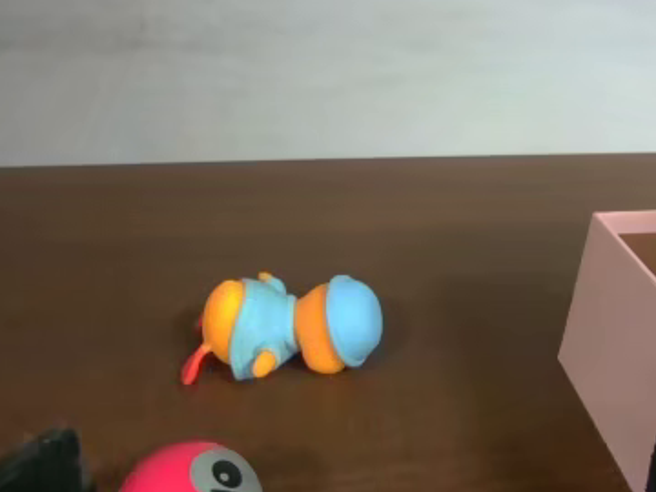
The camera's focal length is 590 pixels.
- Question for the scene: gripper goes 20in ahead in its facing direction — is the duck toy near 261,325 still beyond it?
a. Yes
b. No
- b. No
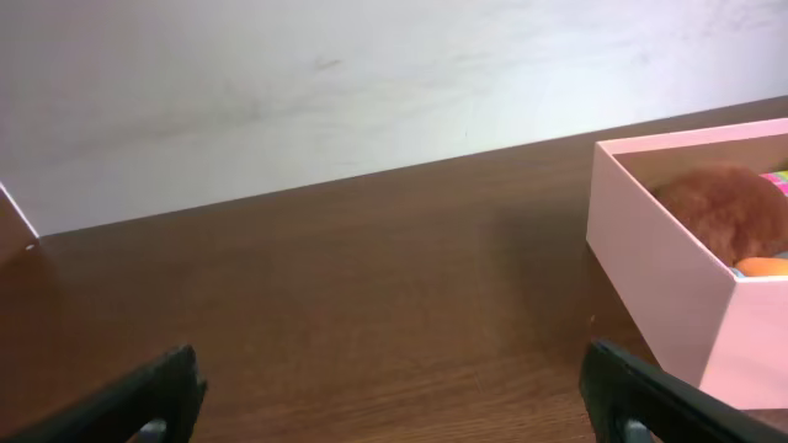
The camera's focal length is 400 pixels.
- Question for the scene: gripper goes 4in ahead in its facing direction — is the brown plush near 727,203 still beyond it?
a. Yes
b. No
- a. Yes
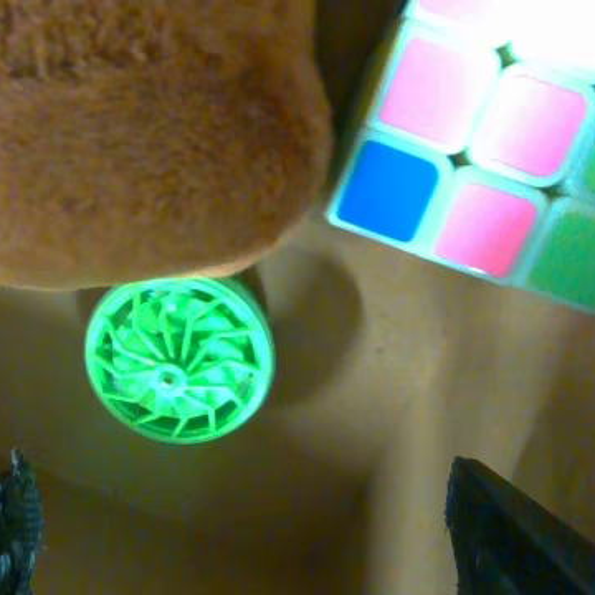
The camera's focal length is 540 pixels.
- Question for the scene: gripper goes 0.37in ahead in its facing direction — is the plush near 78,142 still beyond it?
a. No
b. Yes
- b. Yes
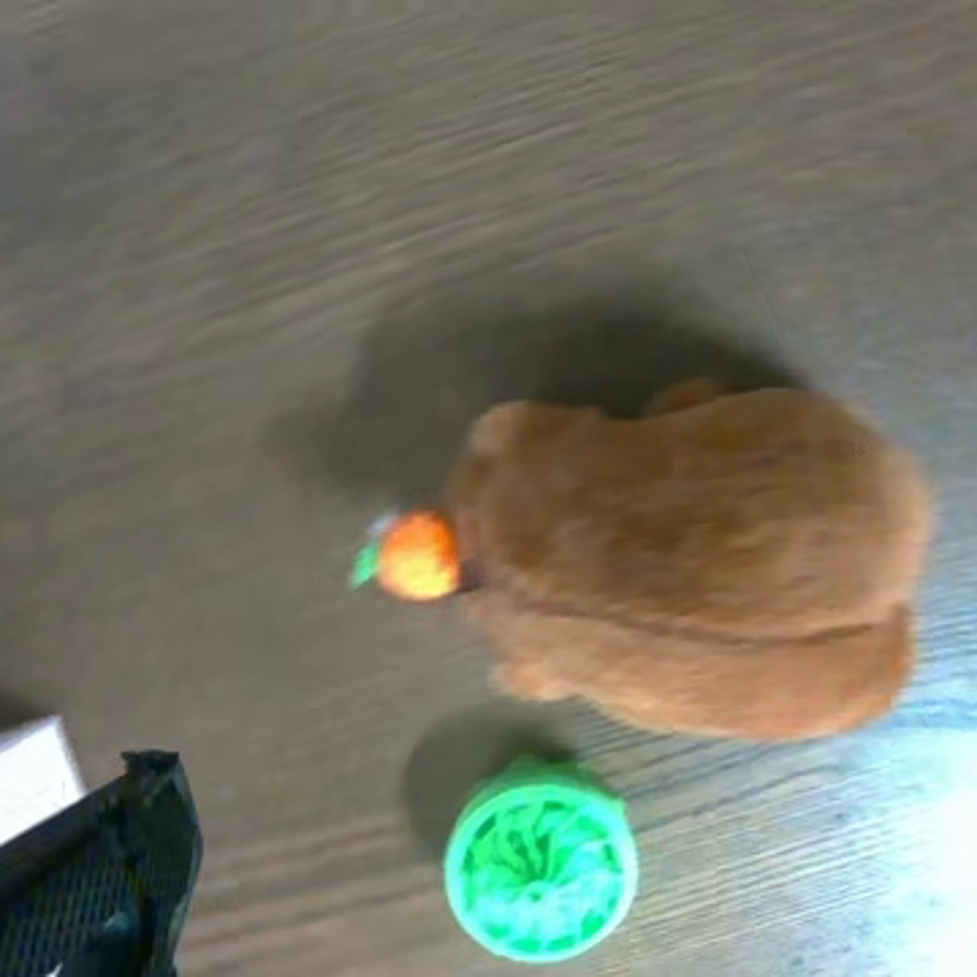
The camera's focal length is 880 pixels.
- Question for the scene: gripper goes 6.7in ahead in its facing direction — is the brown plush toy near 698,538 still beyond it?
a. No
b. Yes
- a. No
